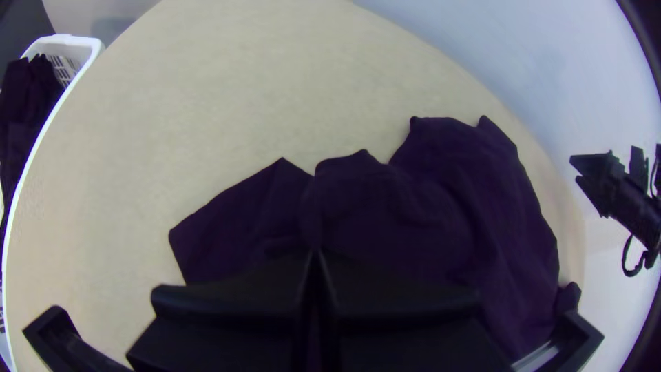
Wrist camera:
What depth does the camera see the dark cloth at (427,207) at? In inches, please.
7.1

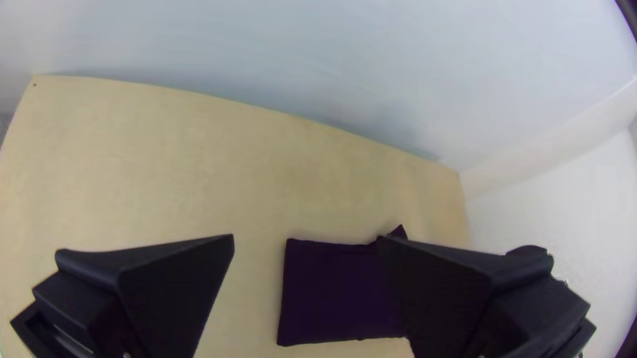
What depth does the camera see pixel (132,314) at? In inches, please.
1.5

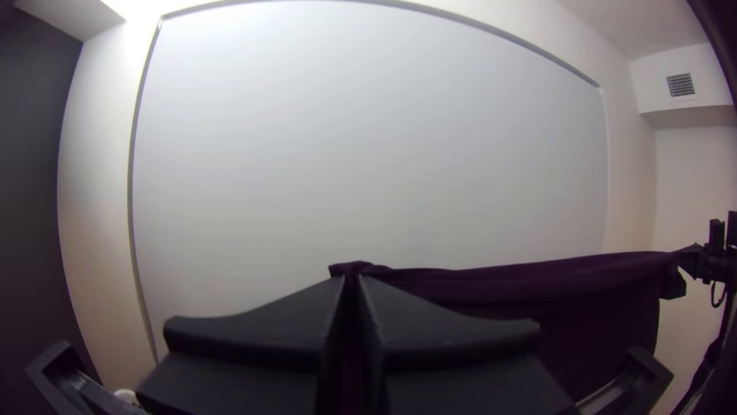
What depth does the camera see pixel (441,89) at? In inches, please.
24.1

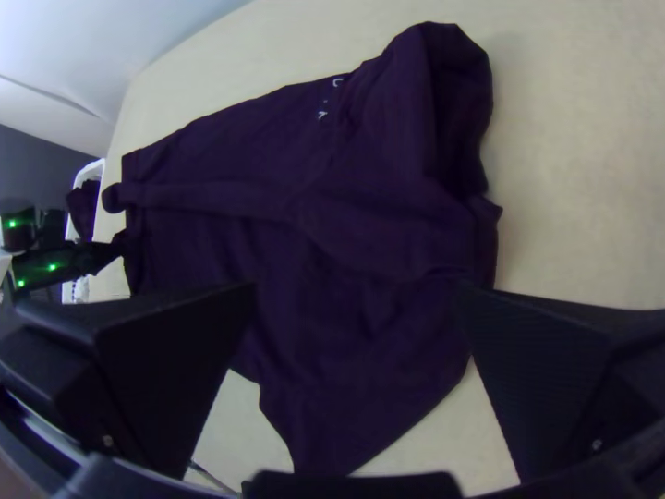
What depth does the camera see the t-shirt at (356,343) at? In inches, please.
9.8

